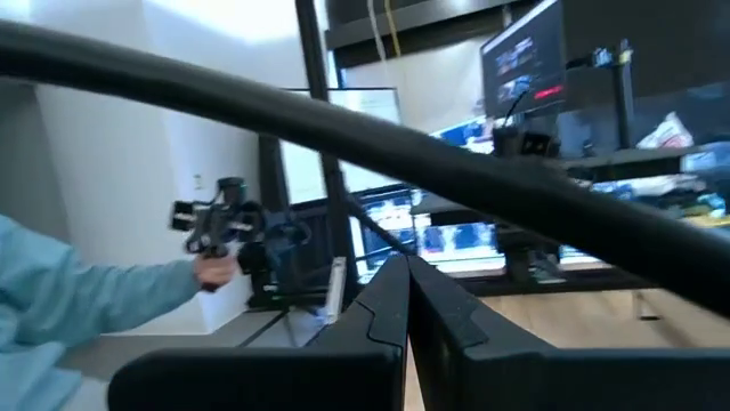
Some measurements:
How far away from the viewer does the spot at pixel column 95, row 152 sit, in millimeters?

That's 1937 millimeters.

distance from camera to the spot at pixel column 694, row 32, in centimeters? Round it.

I'd estimate 202 centimeters.

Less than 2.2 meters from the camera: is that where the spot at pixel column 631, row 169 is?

yep

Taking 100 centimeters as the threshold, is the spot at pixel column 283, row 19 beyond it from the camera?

yep

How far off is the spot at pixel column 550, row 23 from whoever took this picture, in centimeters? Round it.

About 153 centimeters from the camera.

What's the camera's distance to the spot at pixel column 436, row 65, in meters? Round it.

Close to 2.43 meters.

